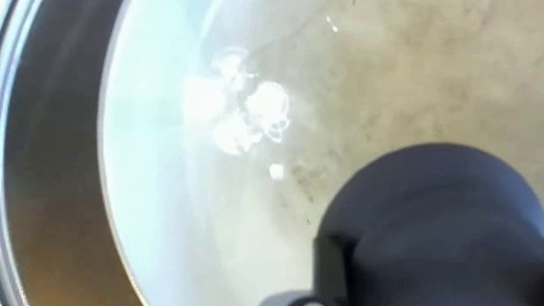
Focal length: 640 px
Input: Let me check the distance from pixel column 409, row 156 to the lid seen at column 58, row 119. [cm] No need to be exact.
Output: 21
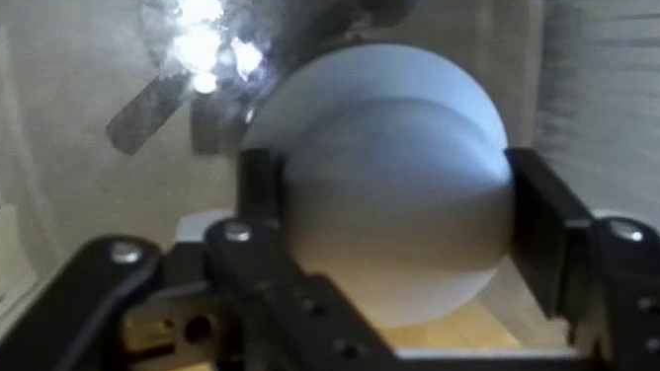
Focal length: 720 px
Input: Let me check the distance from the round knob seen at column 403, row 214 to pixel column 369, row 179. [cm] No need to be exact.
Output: 1
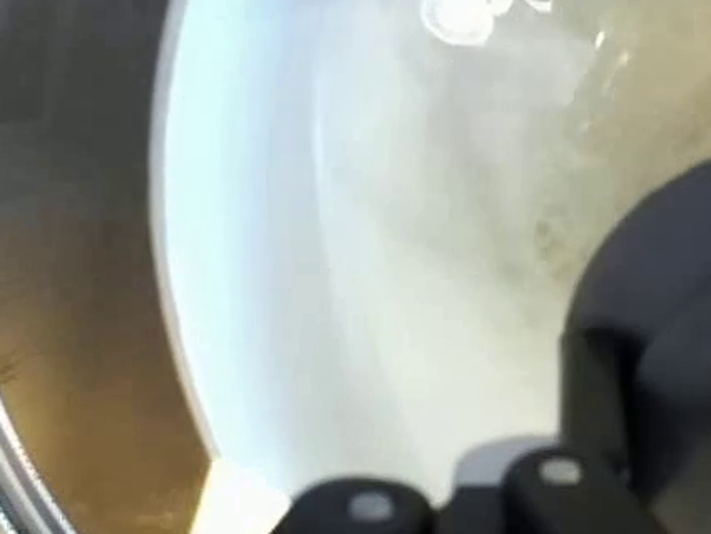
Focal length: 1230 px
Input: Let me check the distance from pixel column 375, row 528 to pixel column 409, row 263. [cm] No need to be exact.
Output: 17
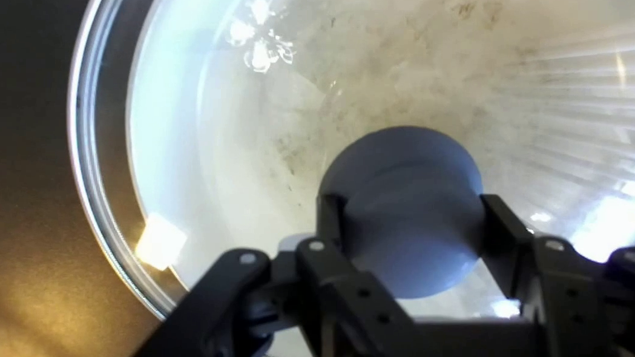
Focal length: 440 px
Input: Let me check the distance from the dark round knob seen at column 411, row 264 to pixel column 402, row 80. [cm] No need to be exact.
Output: 13
